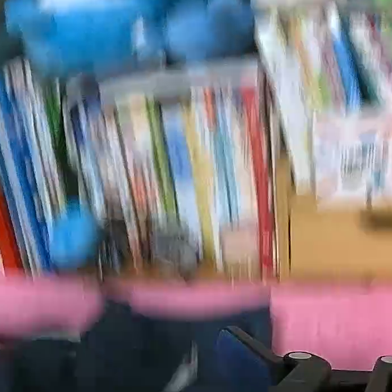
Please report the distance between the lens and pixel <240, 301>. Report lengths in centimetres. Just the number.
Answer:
45.4
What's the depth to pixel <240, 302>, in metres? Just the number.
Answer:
0.450
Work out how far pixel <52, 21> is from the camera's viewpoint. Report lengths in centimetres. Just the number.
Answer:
46.6
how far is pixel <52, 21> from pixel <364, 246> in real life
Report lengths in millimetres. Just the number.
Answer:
438
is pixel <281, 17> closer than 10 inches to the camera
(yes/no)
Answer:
no
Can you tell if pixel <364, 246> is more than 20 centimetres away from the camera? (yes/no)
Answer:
yes
